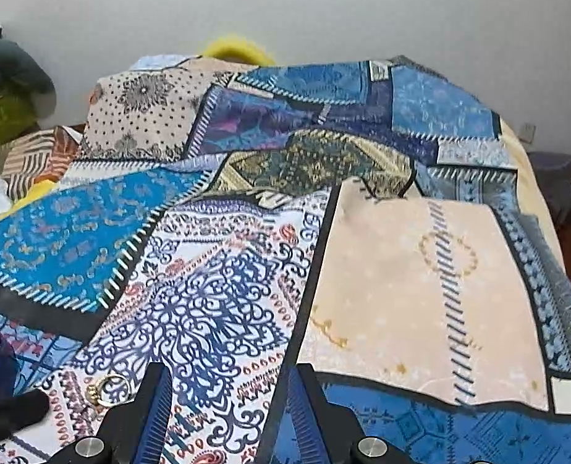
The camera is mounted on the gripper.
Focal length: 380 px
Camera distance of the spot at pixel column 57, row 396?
Approximately 17.3 cm.
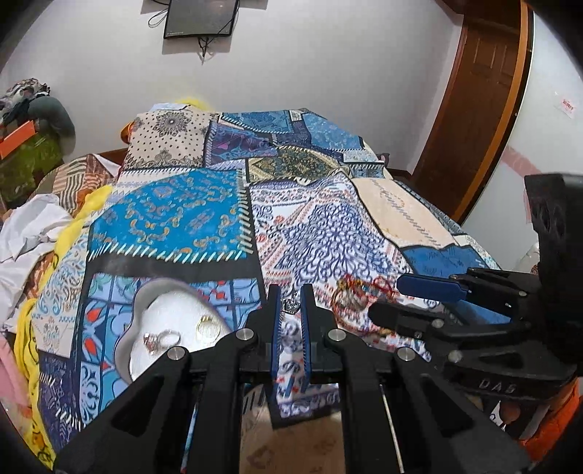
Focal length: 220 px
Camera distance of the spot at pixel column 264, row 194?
Approximately 32.7 cm.
